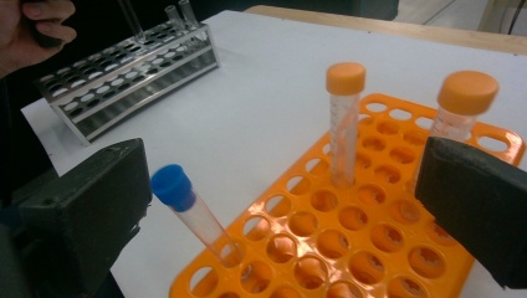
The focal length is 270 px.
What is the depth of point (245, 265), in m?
0.163
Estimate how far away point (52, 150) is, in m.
0.376
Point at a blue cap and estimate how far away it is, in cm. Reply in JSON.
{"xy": [170, 183], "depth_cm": 11.4}
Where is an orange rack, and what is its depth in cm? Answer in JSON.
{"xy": [336, 242], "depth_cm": 16.5}
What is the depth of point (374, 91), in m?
0.342
